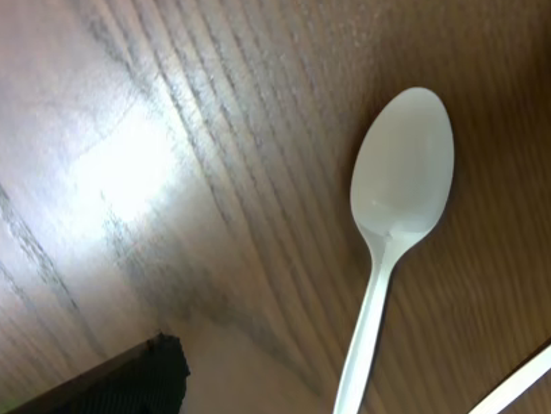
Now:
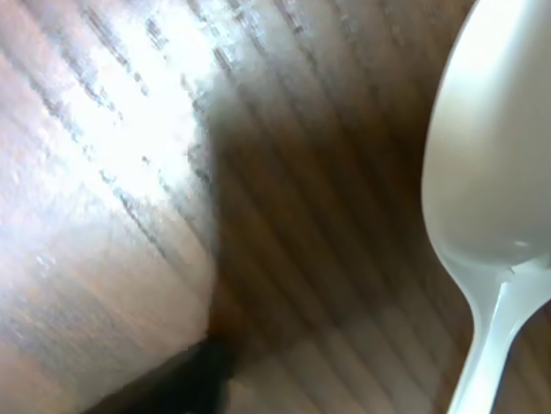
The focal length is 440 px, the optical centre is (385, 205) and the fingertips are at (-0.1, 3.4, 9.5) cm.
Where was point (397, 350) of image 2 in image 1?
[334, 285]
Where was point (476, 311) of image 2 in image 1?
[373, 256]
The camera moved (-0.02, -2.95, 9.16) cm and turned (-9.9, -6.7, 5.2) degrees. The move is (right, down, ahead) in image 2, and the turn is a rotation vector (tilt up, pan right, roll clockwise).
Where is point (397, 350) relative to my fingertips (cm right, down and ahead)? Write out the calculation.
Match in image 1: (334, 285)
Lens distortion: small
Corrected for the turn = (334, 285) rotated by (9.9, 6.7, -5.2) degrees = (390, 210)
Disparity in y = 210 - 350 = -140 px
Pixels from centre = 210 - 205 = 5 px
Depth = (focal length × move down - pixels from centre × move ahead) / disparity = (440 × (-2.95) - 5 × 9.16) / (-140) = (-1298 - 45.8) / (-140) = -1343.8 / (-140) = 9.6 cm
Right of the camera = (x - centre x) × depth / focal length = (397 - 385) × 9.6 / 440 = 0.3 cm
Down from the camera = (y - centre y) × depth / focal length = (350 - 205) × 9.6 / 440 = 3.2 cm
From the fingertips = (right, down, depth) - fingertips = (0.3, 3.2, 9.6) - (-0.1, 3.4, 9.5) = (0.4, -0.2, 0.1) cm
Is that point where the fingertips would close? yes
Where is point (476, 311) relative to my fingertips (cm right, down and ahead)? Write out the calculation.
Match in image 1: (373, 256)
Lens distortion: small
Corrected for the turn = (373, 256) rotated by (9.9, 6.7, -5.2) degrees = (426, 178)
Disparity in y = 178 - 311 = -133 px
Pixels from centre = 178 - 205 = -27 px
Depth = (focal length × move down - pixels from centre × move ahead) / disparity = (440 × (-2.95) - (-27) × 9.16) / (-133) = (-1298 - (-247.32)) / (-133) = -1050.68 / (-133) = 7.9 cm
Right of the camera = (x - centre x) × depth / focal length = (476 - 385) × 7.9 / 440 = 1.6 cm
Down from the camera = (y - centre y) × depth / focal length = (311 - 205) × 7.9 / 440 = 1.9 cm
From the fingertips = (right, down, depth) - fingertips = (1.6, 1.9, 7.9) - (-0.1, 3.4, 9.5) = (1.7, -1.5, -1.6) cm
Is that point where the fingertips would close? no
